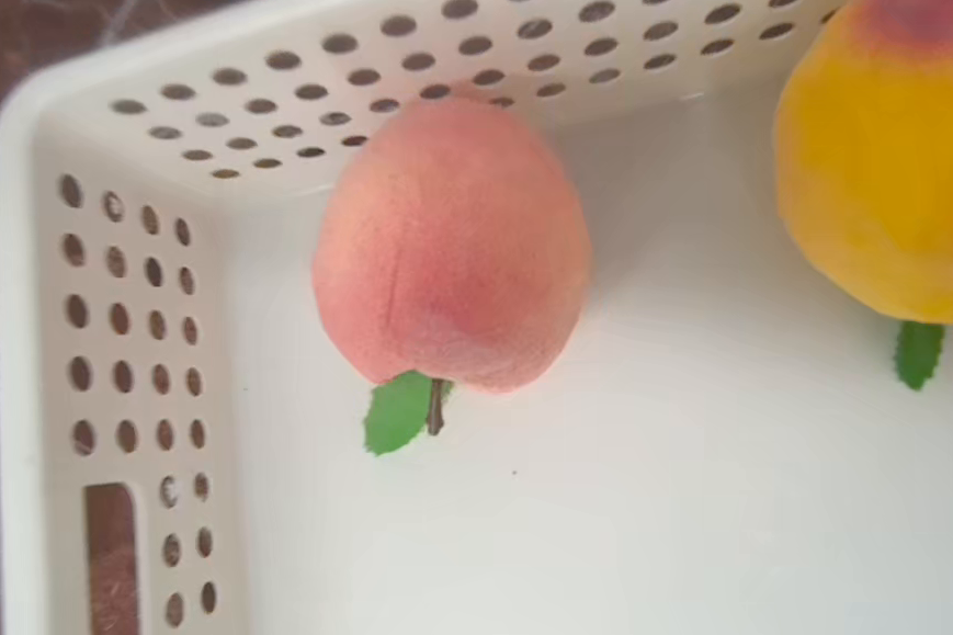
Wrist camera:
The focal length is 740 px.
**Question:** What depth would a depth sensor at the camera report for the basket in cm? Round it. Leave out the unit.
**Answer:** 17

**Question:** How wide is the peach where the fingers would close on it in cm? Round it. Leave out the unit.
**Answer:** 7

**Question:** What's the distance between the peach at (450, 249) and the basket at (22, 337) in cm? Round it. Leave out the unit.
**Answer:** 10

